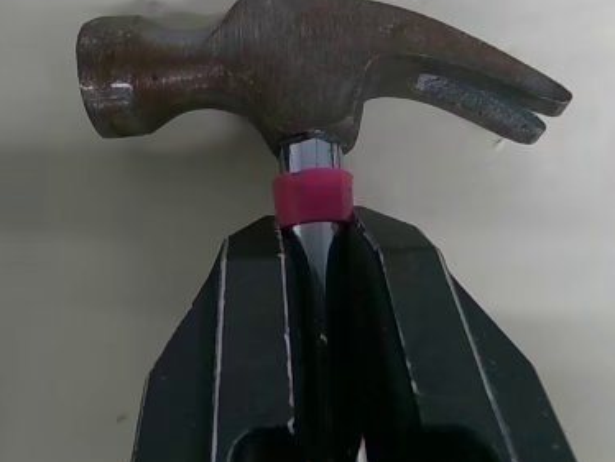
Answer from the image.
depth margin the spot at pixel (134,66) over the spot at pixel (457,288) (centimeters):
2
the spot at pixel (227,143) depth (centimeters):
10
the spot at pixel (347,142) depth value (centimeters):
10
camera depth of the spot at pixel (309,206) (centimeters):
9
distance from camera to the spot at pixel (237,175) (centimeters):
10
